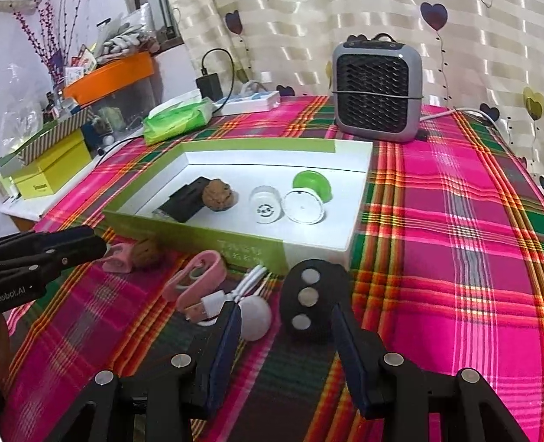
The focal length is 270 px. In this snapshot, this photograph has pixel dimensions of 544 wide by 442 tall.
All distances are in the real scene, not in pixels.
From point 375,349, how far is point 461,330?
8.9cm

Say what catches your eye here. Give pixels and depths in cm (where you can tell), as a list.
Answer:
- black remote (314,298): 13.4 cm
- orange bin (111,77): 50.2 cm
- walnut (147,252): 19.4 cm
- yellow box (54,172)

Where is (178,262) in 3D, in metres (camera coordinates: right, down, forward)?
(-0.077, 0.033, 0.208)

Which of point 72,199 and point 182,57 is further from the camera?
point 182,57

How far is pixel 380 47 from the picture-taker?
0.25 metres

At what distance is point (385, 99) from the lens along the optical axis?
27.9cm

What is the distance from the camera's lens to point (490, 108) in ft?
1.20

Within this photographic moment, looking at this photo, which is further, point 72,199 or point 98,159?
point 98,159

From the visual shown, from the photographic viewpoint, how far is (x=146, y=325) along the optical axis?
16.5 centimetres

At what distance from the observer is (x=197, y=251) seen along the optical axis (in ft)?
0.66

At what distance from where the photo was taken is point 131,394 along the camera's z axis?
60 mm

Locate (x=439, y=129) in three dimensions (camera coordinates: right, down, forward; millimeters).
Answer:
(260, -150, 343)

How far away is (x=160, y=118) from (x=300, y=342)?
49.0 cm

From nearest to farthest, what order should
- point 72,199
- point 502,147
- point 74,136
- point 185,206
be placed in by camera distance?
point 185,206 → point 502,147 → point 72,199 → point 74,136

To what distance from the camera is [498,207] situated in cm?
18.9

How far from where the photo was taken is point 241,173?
301 millimetres

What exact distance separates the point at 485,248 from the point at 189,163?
34.9 centimetres

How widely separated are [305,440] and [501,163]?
377mm
